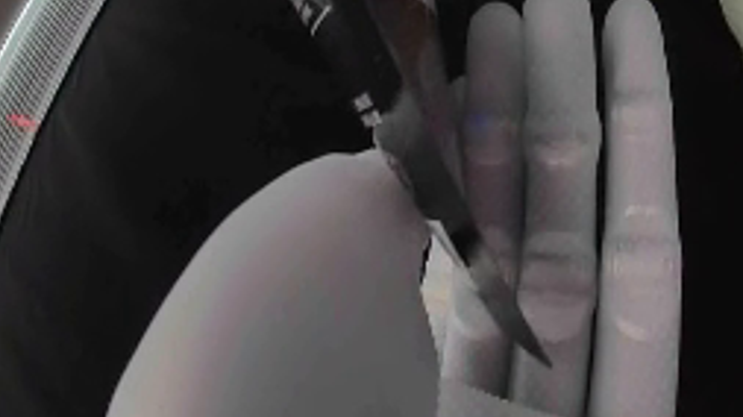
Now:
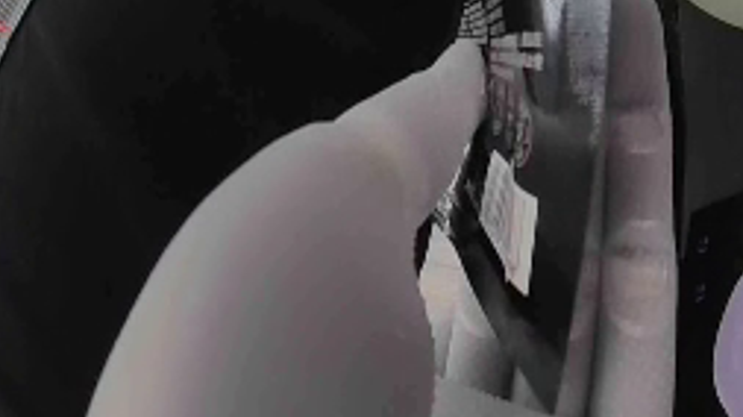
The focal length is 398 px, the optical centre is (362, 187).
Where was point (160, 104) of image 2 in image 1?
[185, 203]
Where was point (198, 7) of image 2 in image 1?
[219, 98]
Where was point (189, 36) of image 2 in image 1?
[212, 130]
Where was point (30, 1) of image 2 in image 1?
[56, 93]
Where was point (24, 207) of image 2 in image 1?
[54, 306]
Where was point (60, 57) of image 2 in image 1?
[85, 152]
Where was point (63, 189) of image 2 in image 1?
[91, 290]
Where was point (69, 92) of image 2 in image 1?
[94, 189]
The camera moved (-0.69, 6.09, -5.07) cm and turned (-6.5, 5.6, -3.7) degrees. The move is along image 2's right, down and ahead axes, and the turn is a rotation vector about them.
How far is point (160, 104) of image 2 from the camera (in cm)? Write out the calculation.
Same point in image 1: (185, 203)
Lens distortion: too large to triangulate
Estimated depth: about 82.1 cm
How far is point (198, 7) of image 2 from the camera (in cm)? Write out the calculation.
Same point in image 1: (219, 98)
Lens distortion: too large to triangulate
Estimated depth: about 86.8 cm
